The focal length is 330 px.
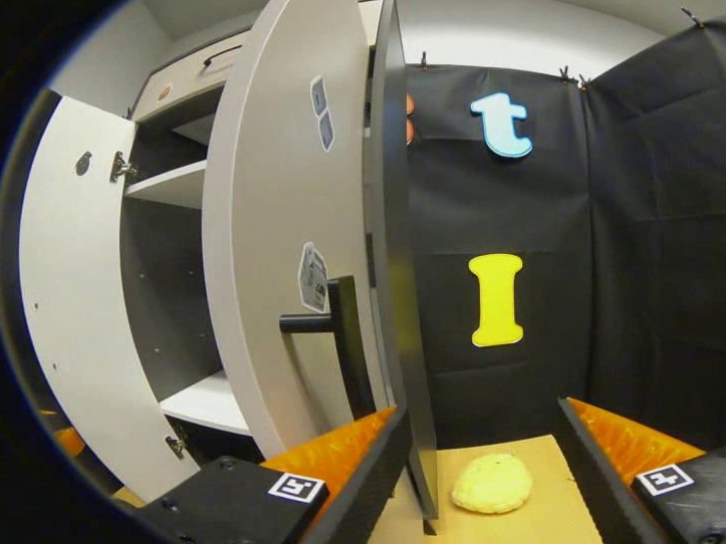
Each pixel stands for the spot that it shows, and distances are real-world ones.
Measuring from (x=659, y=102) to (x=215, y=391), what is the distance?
1.473 meters

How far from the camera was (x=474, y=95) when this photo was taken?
3.234 feet

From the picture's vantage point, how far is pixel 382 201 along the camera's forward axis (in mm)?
359

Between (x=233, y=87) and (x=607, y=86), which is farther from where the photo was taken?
(x=607, y=86)

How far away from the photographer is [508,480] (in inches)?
19.44

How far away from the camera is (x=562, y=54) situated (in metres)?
0.970

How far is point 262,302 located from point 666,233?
3.187ft

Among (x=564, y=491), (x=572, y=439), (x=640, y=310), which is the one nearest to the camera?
(x=572, y=439)

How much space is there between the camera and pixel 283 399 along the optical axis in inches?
5.65

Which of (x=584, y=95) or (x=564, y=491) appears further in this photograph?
(x=584, y=95)

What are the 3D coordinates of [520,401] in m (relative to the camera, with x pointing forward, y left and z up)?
(0.969, -0.527, -0.545)

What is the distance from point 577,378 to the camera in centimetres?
93.9

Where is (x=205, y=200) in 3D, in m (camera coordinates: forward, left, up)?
(0.125, 0.071, 0.032)

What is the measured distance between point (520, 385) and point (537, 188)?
806 mm

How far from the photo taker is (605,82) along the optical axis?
2.519 feet

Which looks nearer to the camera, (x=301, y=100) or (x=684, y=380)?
(x=301, y=100)

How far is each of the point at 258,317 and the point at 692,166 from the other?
38.31 inches

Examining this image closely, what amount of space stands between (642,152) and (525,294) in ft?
2.225

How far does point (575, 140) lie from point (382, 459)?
1.311 m

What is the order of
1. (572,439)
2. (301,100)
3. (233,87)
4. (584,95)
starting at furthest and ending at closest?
(584,95) > (301,100) > (233,87) > (572,439)

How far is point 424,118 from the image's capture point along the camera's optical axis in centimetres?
99.8

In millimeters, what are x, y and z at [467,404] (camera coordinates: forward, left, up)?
(991, -329, -531)

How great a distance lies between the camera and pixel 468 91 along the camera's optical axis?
38.95 inches
